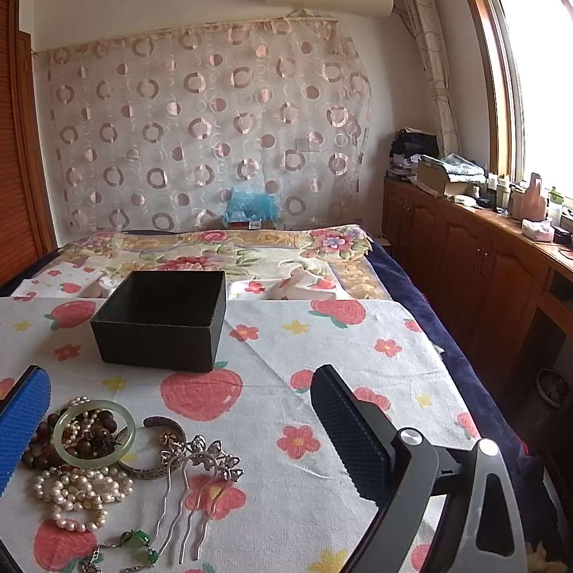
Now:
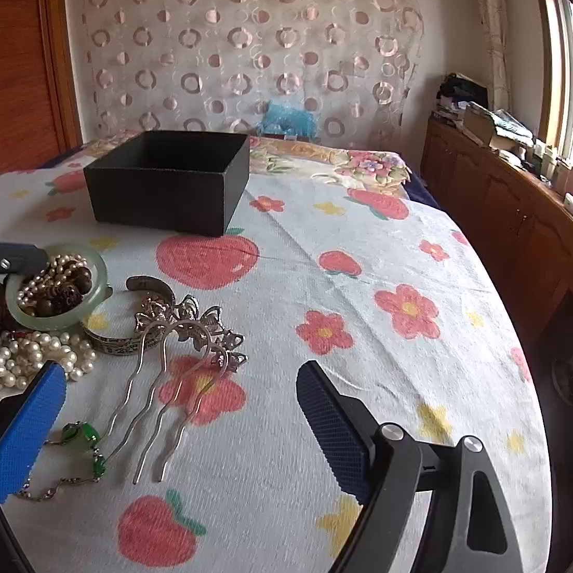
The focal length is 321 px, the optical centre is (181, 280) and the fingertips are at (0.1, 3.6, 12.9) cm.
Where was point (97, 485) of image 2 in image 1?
[153, 569]
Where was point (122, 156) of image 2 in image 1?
[117, 301]
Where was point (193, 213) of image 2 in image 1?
[187, 357]
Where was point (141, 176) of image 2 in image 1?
[142, 330]
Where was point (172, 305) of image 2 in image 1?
[185, 442]
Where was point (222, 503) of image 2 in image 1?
[241, 566]
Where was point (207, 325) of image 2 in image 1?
[212, 454]
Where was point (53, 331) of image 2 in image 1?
[96, 467]
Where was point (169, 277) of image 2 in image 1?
[175, 413]
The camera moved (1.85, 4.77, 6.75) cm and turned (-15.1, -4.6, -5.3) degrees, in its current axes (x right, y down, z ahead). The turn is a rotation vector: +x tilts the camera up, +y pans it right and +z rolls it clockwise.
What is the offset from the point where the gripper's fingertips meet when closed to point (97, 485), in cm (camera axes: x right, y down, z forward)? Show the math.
Same point in image 1: (153, 569)
Lens distortion: too large to triangulate
Depth by eye ≈ 12.0 cm
Right of the camera ≈ -3.8 cm
Down from the camera ≈ 9.3 cm
Offset = (right, down, depth) - fingertips = (-3.8, 9.3, 12.0) - (0.1, 3.6, 12.9) = (-3.9, 5.7, -0.9) cm
Is that point where the fingertips would close? no
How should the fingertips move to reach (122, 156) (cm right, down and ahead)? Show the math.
Same point in image 1: (117, 301)
Lens distortion: too large to triangulate
Depth by eye ≈ 31.5 cm
Right of the camera ≈ -6.2 cm
Down from the camera ≈ -13.0 cm
Offset = (right, down, depth) - fingertips = (-6.2, -13.0, 31.5) - (0.1, 3.6, 12.9) = (-6.3, -16.6, 18.6) cm
Is that point where the fingertips would close? no
